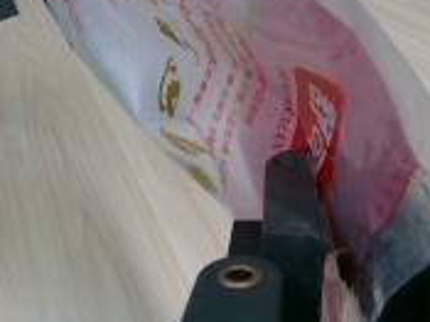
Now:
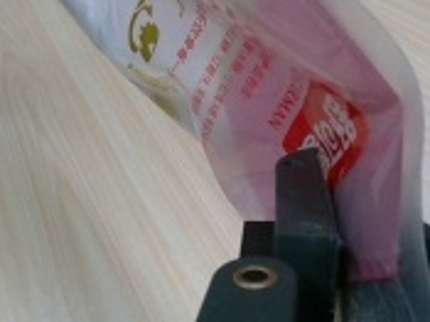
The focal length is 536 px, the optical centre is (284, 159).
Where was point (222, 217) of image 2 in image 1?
hidden
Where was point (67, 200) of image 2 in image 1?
[92, 239]
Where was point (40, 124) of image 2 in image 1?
[68, 157]
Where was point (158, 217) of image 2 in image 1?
[184, 262]
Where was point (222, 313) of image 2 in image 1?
on the gripper
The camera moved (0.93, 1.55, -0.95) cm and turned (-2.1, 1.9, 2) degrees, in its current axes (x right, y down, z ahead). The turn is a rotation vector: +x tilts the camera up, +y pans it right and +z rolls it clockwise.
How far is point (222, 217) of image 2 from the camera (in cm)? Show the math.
In image 1: hidden, so can't triangulate
Depth ~ 31.5 cm
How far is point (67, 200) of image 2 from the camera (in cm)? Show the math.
In image 1: (92, 239)
Lens distortion: small
Without the rotation = (92, 239) rotated by (2.1, -1.9, -2) degrees = (75, 227)
Parallax in y = 227 - 200 = 27 px
Pixels from centre = 227 - 159 = 68 px
Depth = (focal length * move down - pixels from centre * move ahead) / parallax = (536 * 1.55 - 68 * (-0.95)) / 27 = (830.8 - (-64.6)) / 27 = 895.4 / 27 = 33.2 cm
